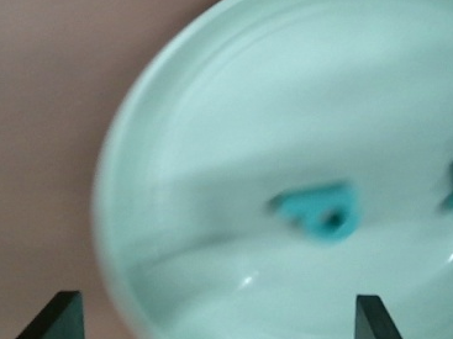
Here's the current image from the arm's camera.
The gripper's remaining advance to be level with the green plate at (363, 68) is 2.4 cm.
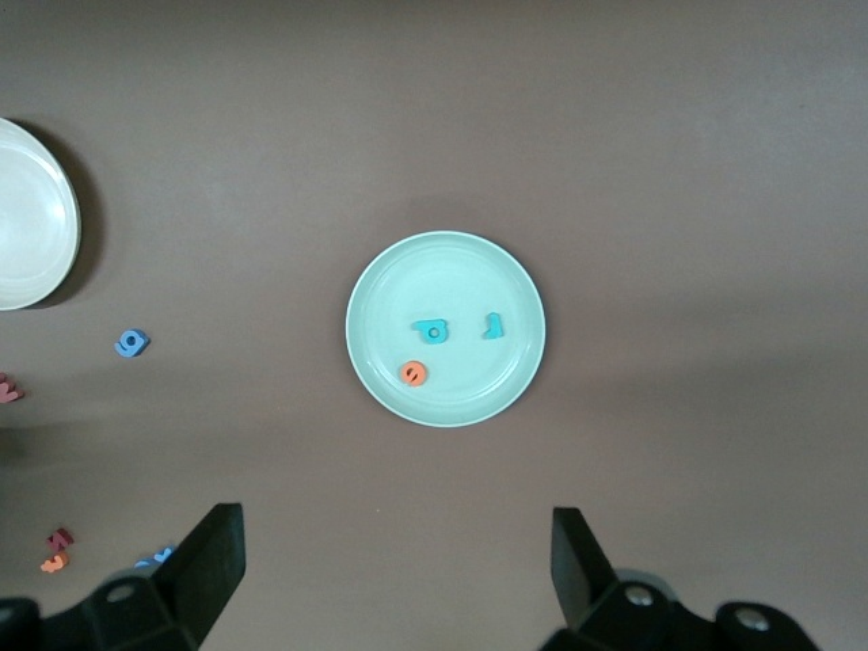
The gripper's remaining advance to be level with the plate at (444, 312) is 38.2 cm.
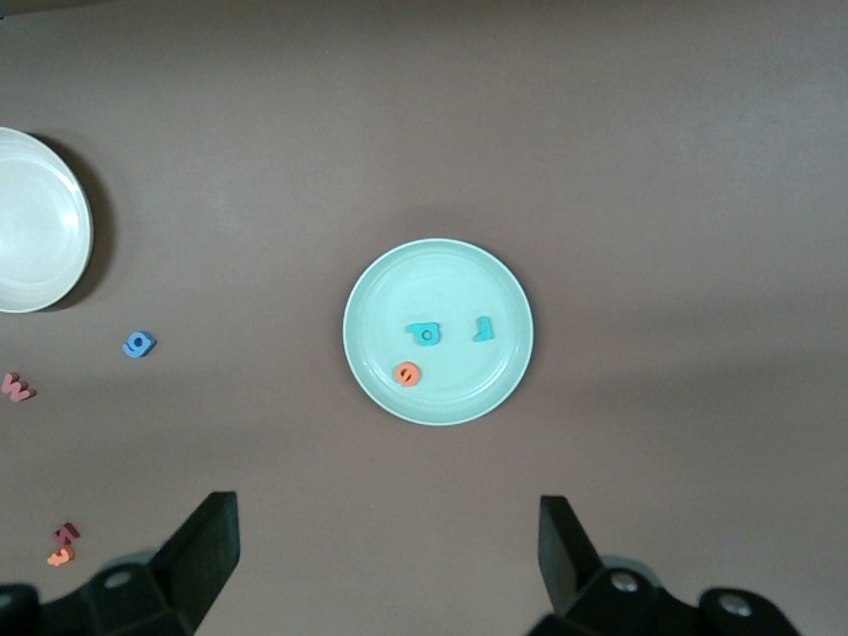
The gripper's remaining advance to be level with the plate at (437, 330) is 39.3 cm.
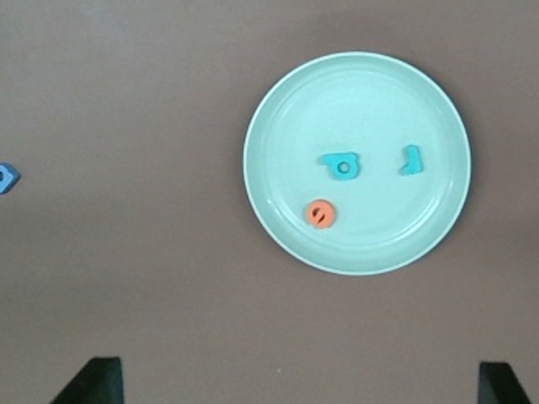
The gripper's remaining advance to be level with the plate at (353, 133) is 38.6 cm.
